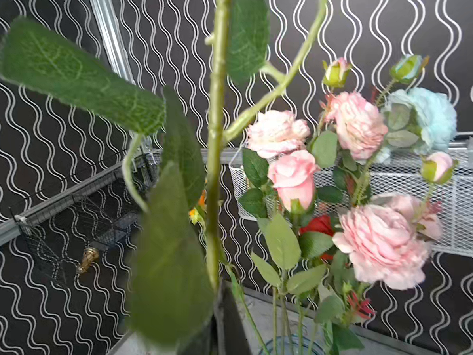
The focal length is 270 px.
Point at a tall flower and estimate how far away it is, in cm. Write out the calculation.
Location: (277, 134)
Edges: (247, 141), (305, 122)
Apparent size = √((305 - 247)² + (141 - 122)²) = 61 px
Real size ≈ 7.2 cm
Distance from the camera = focal length · real size / apparent size = 270 · 7.2 / 61 = 31.9 cm
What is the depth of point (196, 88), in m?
0.669
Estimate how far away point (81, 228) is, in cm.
67.5
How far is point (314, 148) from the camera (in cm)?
31.3
